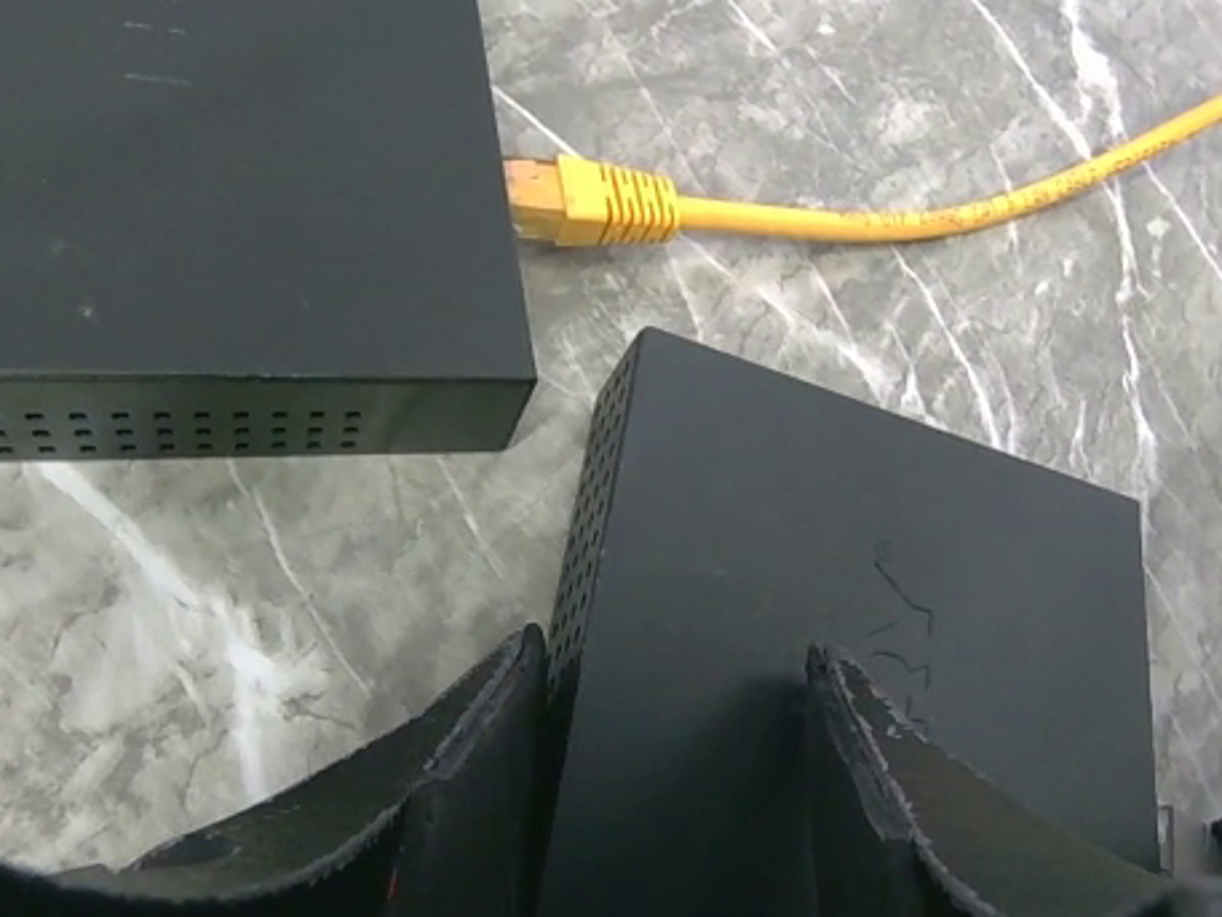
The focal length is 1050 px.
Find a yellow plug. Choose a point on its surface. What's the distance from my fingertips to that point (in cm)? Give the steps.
Where the fingertips would meet: at (684, 666), depth ~ 14.9 cm
Yellow plug: at (565, 201), depth ~ 17.7 cm
Ahead = object depth - fingertip depth = 17.7 - 14.9 = 2.8 cm
Right of the fingertips ~ -2.1 cm
Down from the fingertips ~ -7.5 cm
Distance = sqrt(ahead**2 + right**2 + down**2) = sqrt(2.8**2 + (-2.1)**2 + (-7.5)**2) = 8.3 cm
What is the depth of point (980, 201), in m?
0.24
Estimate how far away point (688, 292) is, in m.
0.20
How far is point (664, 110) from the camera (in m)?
0.22
